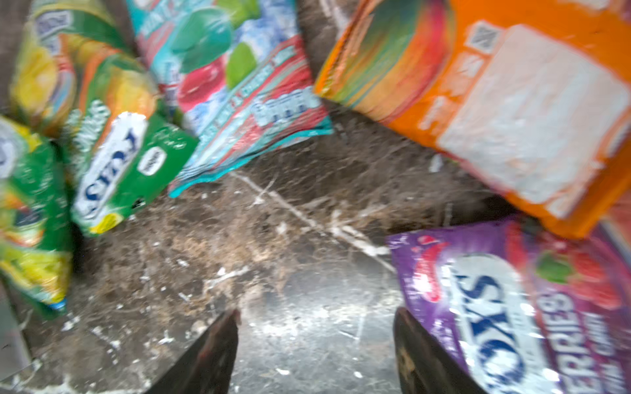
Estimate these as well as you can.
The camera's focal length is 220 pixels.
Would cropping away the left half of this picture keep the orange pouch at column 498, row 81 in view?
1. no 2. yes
2. yes

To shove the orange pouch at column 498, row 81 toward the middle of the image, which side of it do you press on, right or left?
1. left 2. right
2. right

